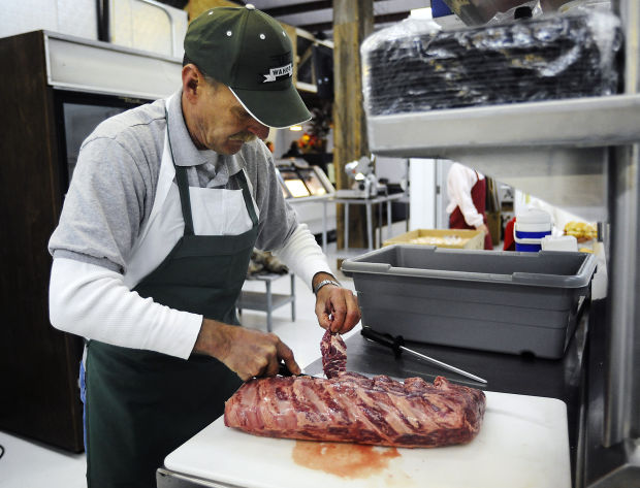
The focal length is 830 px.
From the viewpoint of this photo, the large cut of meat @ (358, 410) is 1.34 metres away.
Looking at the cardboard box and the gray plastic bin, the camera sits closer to the gray plastic bin.
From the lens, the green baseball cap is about 1.48 metres away.
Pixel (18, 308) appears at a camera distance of 2.70 metres.
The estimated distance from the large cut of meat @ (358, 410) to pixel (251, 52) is 0.66 metres.
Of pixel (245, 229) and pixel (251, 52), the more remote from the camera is pixel (245, 229).
